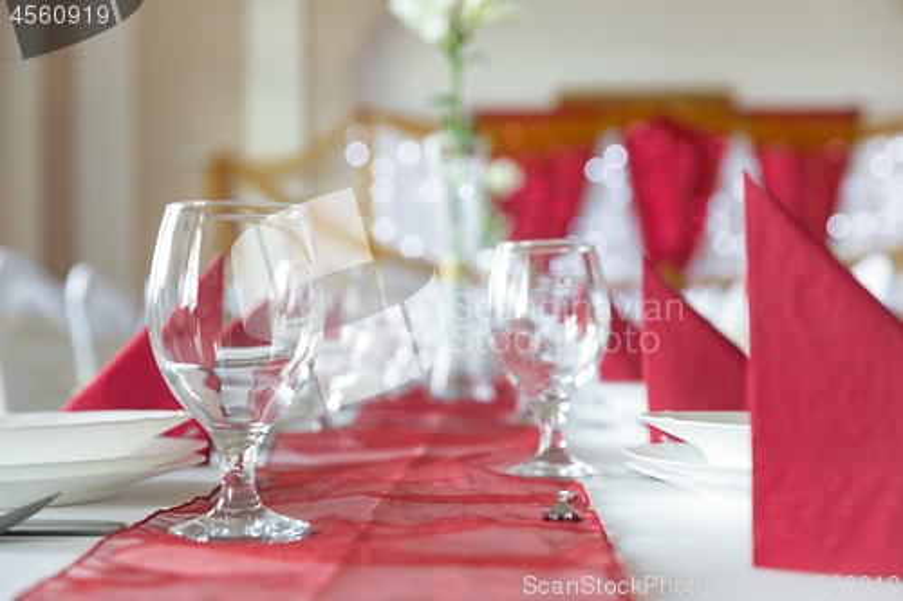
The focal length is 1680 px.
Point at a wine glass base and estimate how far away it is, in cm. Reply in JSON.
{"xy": [244, 527], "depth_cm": 79.0}
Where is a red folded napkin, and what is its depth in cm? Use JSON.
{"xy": [143, 369], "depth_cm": 113.0}
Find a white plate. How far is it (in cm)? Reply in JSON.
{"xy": [690, 464], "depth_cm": 85.9}
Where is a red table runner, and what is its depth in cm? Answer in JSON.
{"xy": [374, 524], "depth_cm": 82.2}
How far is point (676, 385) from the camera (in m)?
1.134
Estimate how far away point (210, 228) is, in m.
0.796
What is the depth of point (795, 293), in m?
0.755
